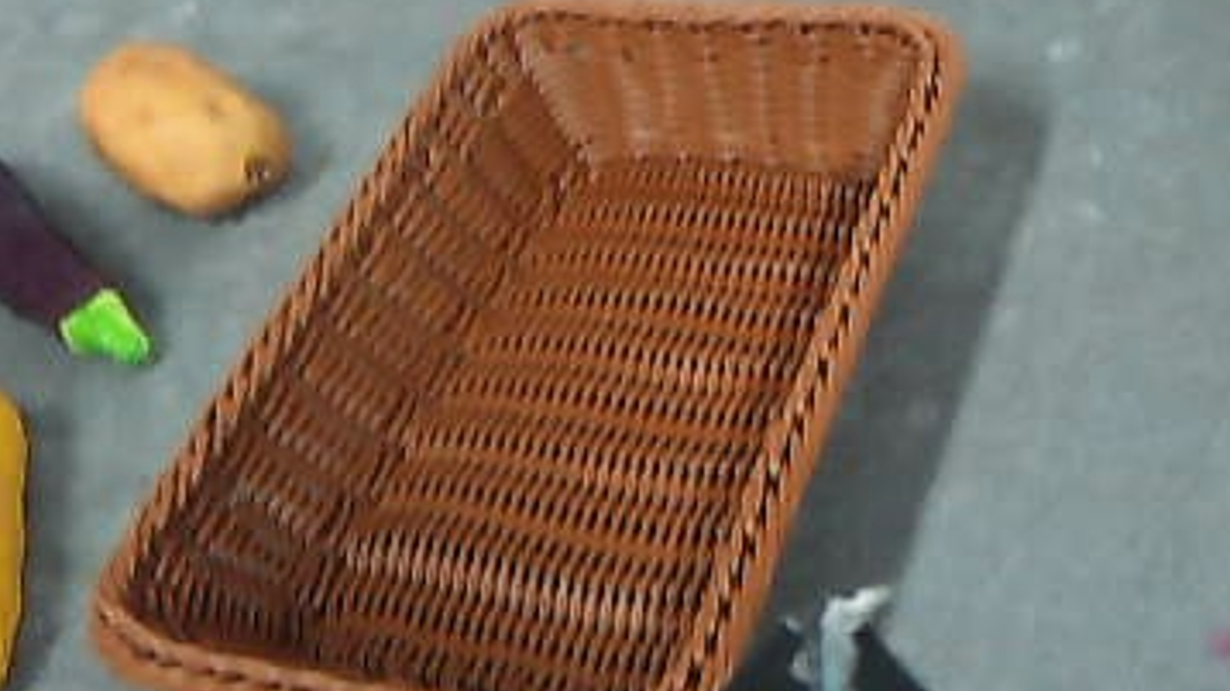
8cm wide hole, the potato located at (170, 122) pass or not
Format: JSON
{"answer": true}
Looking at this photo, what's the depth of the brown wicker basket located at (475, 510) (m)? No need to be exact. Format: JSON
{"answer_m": 0.50}
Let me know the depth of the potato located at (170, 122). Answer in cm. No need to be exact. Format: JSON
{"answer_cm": 60}
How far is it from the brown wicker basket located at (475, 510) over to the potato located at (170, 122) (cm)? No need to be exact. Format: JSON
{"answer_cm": 22}
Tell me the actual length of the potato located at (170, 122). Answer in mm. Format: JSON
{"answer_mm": 80}
